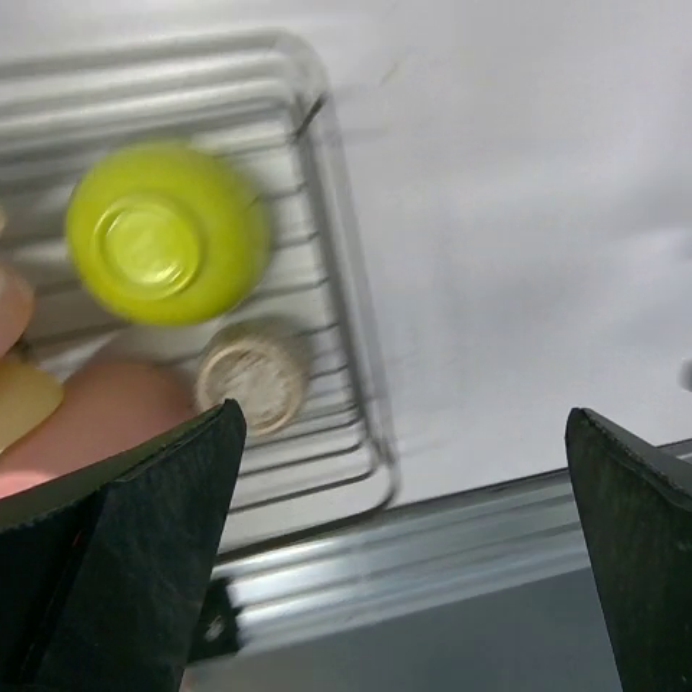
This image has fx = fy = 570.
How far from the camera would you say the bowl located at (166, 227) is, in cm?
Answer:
29.1 cm.
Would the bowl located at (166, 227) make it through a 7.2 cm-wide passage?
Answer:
No
